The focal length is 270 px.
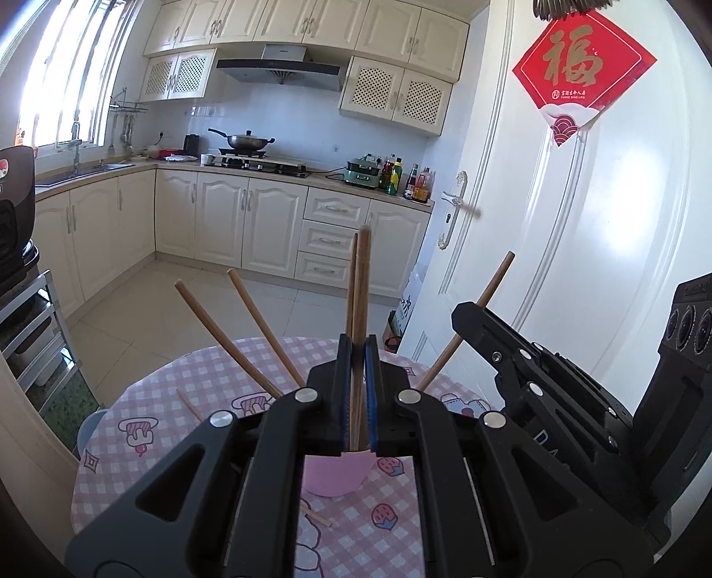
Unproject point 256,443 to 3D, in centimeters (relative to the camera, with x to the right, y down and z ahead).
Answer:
(-2.8, 4.7, 6.2)

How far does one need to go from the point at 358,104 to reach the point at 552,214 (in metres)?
1.665

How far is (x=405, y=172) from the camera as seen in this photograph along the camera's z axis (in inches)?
83.45

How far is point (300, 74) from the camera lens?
57.92 inches

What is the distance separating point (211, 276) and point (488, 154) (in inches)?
73.27

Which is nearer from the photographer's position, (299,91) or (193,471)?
(193,471)

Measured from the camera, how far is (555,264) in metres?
0.420

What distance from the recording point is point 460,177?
0.740 meters

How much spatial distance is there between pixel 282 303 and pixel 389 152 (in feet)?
4.646

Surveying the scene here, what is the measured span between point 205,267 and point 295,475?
2.140 meters

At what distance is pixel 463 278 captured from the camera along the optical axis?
72.3cm

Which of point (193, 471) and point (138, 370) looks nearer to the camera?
point (193, 471)

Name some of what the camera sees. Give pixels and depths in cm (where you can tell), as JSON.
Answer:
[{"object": "pink cup", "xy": [333, 479], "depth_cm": 18.2}, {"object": "pale blue stool", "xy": [91, 426]}, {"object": "slanted chopstick", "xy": [491, 286]}, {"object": "pink checked cloth", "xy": [146, 467]}, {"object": "white door", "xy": [578, 267], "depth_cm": 36.6}, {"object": "upright chopstick", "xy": [363, 275]}]

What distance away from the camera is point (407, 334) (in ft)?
3.230

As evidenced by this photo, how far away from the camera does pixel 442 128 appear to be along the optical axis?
172.6 centimetres

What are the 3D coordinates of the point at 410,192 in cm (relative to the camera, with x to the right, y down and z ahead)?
(35.0, -55.5, 178.5)

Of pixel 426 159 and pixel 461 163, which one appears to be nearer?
pixel 461 163

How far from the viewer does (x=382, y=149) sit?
6.709ft
